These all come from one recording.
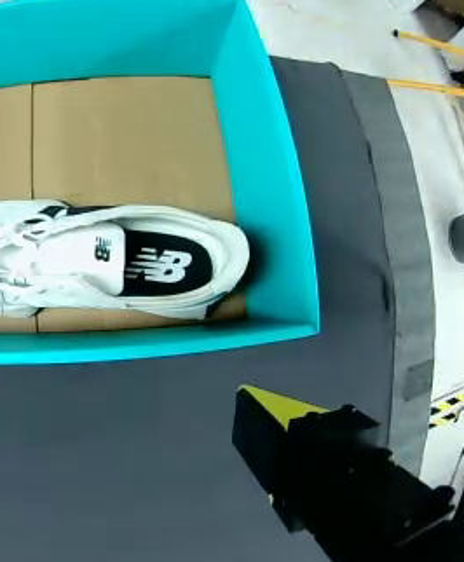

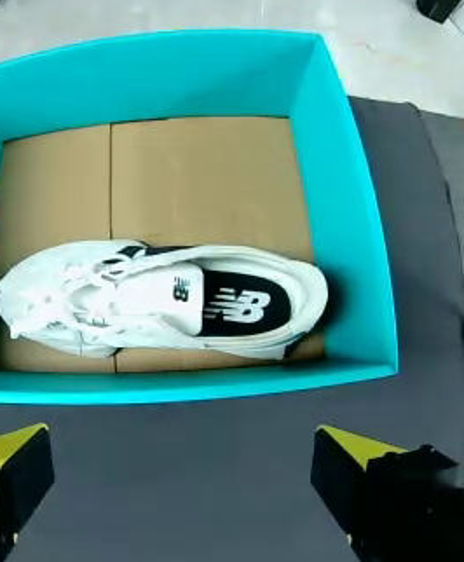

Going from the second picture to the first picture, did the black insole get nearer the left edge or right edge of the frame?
Left edge

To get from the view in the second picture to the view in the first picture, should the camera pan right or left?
Right

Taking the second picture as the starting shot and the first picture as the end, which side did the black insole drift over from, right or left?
Right

